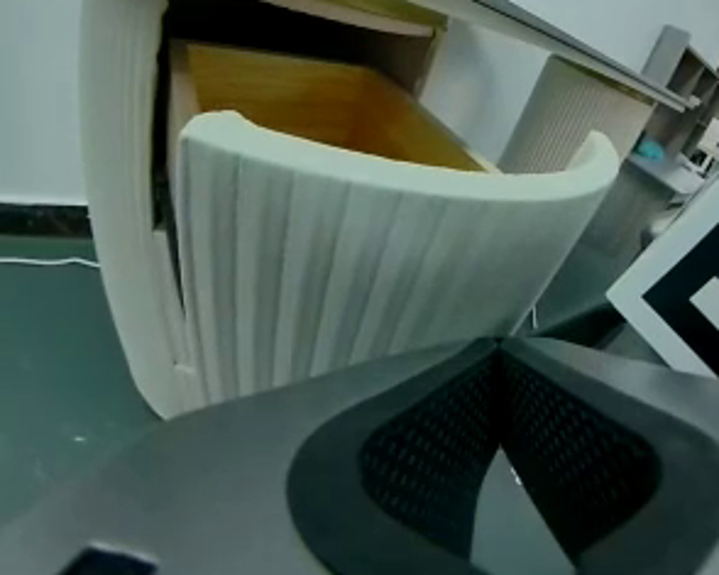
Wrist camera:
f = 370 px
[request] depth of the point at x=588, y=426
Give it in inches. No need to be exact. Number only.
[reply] 3
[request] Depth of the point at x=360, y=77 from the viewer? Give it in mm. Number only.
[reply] 351
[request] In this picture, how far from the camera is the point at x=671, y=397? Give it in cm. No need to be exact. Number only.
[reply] 6
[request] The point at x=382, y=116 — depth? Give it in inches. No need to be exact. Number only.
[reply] 15
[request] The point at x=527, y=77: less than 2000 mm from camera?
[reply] yep
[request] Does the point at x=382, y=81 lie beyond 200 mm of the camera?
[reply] yep
